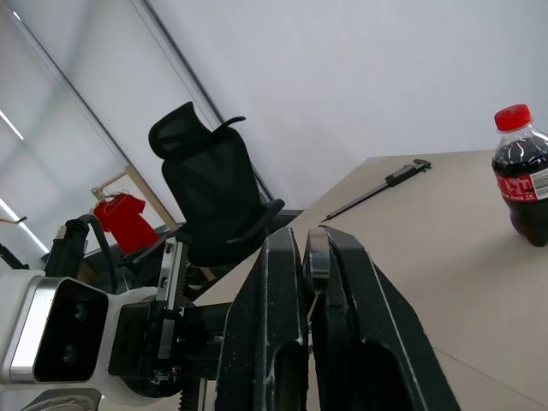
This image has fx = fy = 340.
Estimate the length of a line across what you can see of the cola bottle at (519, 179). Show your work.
Physical size: about 13.7 cm
Opposite edges: (519, 104), (519, 232)
Size in the image = 232 - 104 = 128 px
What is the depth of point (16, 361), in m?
0.136
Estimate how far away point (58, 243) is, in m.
0.204
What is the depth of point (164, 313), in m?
0.191
